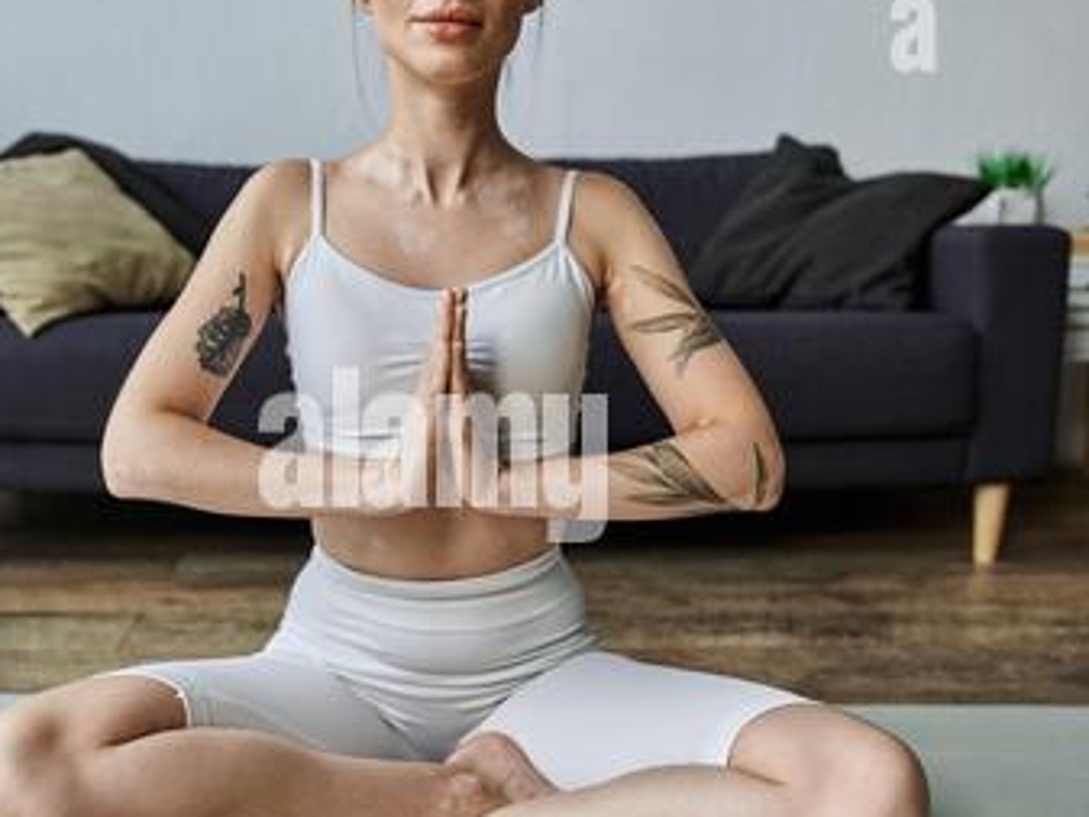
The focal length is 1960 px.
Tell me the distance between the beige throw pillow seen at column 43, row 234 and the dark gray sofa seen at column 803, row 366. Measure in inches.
46.7 in
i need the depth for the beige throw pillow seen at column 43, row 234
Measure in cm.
306.5 cm
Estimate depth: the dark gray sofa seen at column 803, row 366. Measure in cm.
291.7 cm
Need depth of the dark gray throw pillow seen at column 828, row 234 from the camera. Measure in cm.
316.2 cm
